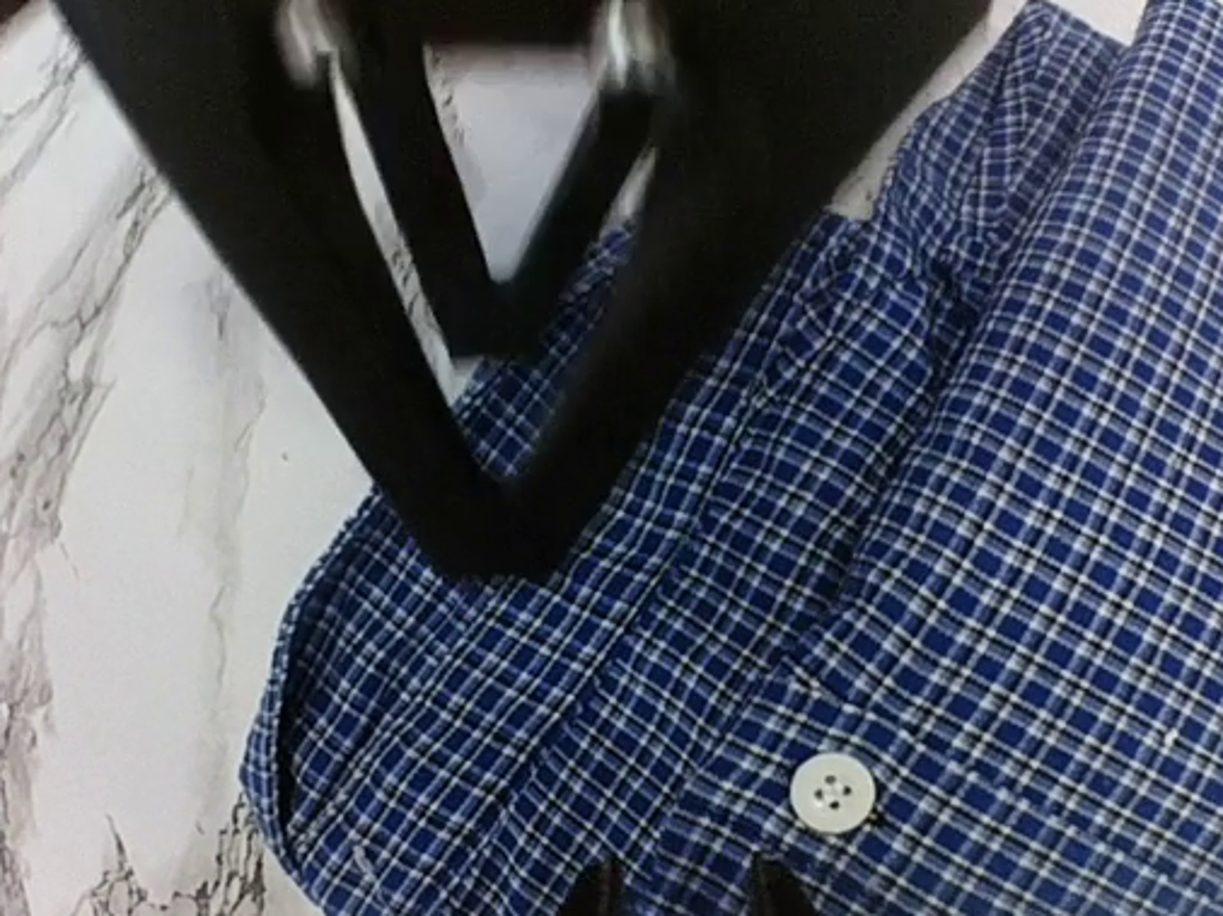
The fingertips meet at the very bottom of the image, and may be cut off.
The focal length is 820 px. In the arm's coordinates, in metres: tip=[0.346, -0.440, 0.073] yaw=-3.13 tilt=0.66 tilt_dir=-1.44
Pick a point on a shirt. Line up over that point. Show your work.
Shirt: pixel (1038, 511)
Spot straight below the gripper: (702, 850)
Gap right in the image ≈ 0.055 m
Gap up in the image ≈ 0.051 m
Image right, in the arm's axes = (cos(yaw), sin(yaw)) = (cos(-3.13), sin(-3.13)) = (-1.000, -0.012)
Image up, in the arm's axes = (-sin(yaw), cos(yaw)) = (0.012, -1.000)
Move = gap right × image right + gap up × image up = 0.055 × (-1.000, -0.012) + 0.051 × (0.012, -1.000) = (-0.054, -0.052) m
Target = tip + move = (0.346, -0.440) + (-0.054, -0.052) = (0.292, -0.492) m
Distance to move = √((-0.054)² + (-0.052)²) = 0.075 m
Lined up already (within 0.02 m)? 0.075 ≥ 0.02, so no
